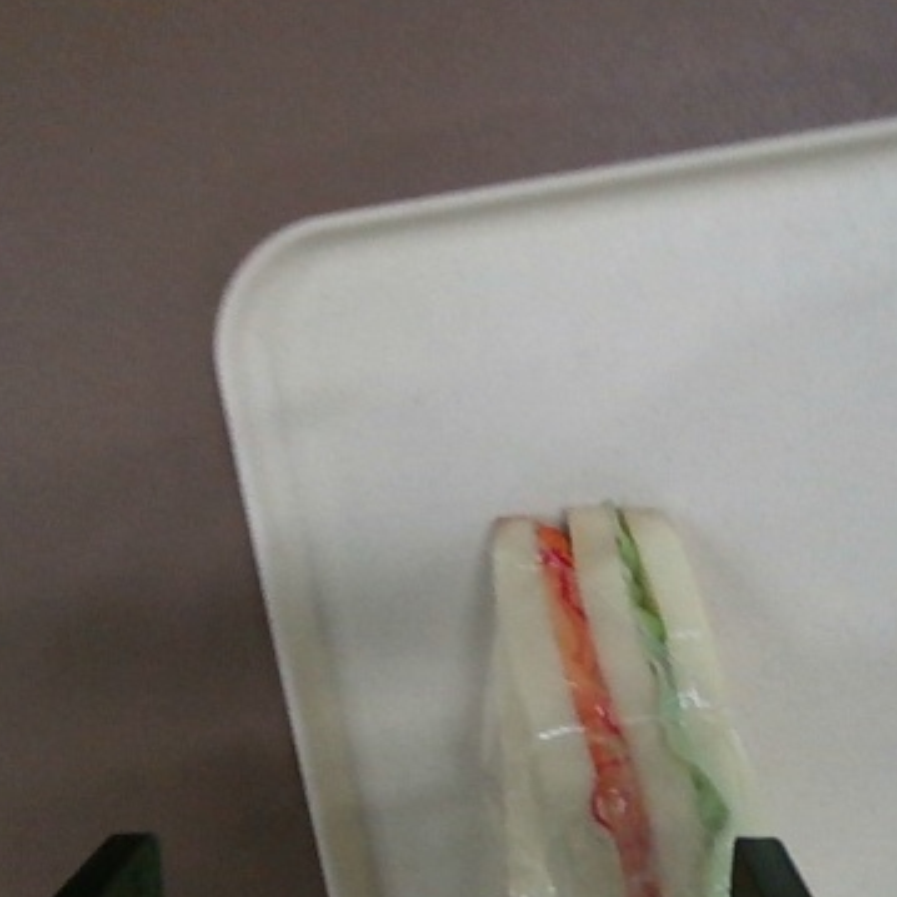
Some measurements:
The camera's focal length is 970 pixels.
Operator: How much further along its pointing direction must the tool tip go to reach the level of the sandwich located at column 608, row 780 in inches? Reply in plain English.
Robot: 2.2 inches.
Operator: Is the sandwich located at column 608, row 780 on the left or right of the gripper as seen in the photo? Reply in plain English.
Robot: Right, no doubt.
